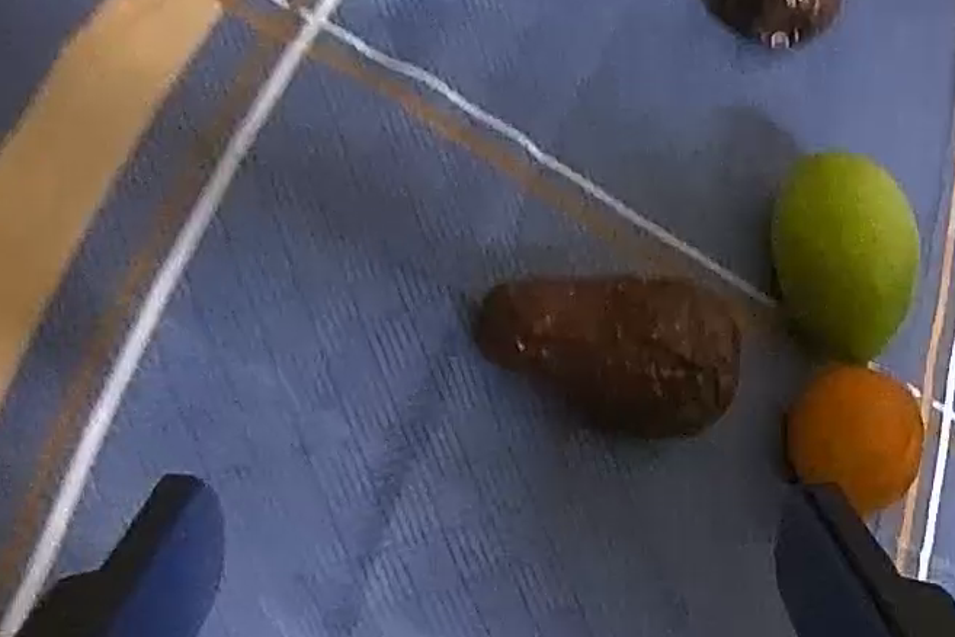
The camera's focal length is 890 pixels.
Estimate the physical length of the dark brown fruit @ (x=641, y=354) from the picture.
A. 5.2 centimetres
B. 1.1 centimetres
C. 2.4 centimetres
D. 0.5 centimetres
A
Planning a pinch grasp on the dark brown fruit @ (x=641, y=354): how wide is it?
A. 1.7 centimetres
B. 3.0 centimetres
B
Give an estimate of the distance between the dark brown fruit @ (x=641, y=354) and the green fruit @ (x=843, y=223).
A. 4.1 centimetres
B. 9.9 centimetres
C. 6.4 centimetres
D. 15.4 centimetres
C
